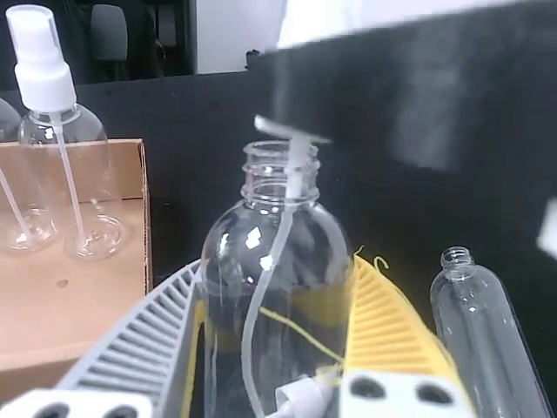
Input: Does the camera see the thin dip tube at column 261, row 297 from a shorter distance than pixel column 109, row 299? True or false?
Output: true
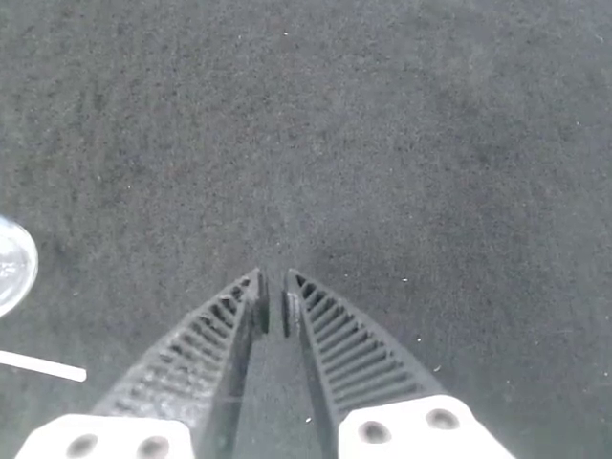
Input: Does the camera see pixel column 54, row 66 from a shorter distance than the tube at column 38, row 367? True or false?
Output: false
